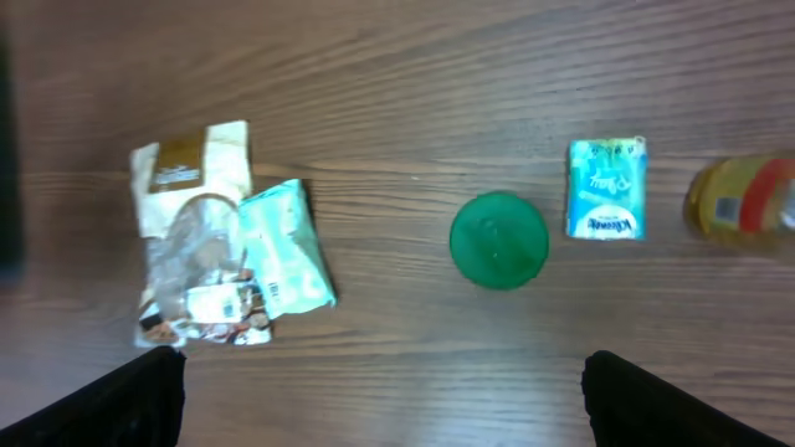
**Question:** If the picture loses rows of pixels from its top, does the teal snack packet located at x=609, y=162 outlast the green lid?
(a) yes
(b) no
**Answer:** (b) no

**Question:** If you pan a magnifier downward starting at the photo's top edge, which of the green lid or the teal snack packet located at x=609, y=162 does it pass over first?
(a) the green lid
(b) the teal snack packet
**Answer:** (b) the teal snack packet

